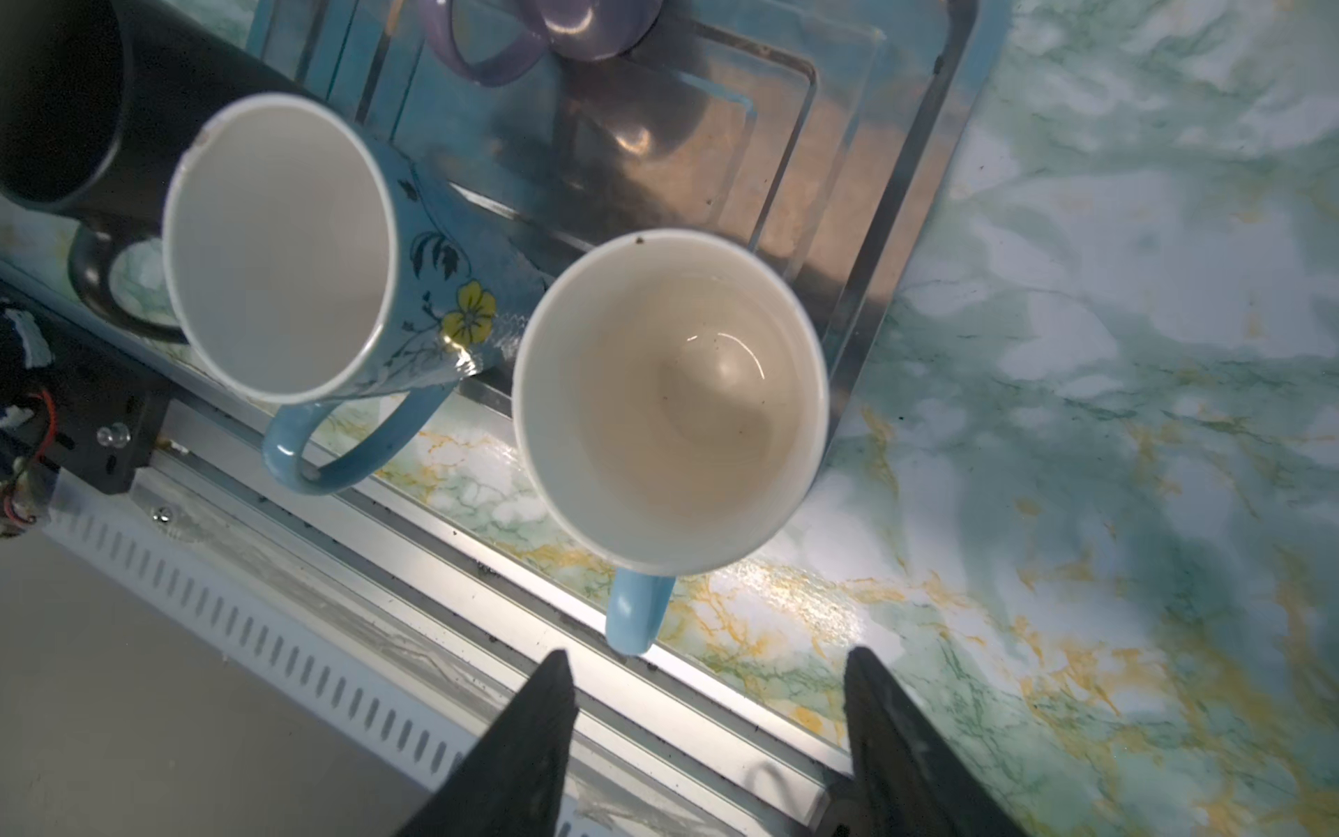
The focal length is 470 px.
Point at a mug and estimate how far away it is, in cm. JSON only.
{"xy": [290, 245], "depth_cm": 16.8}
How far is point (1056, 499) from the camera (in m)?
0.203
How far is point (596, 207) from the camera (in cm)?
23.0
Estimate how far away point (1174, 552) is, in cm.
19.7
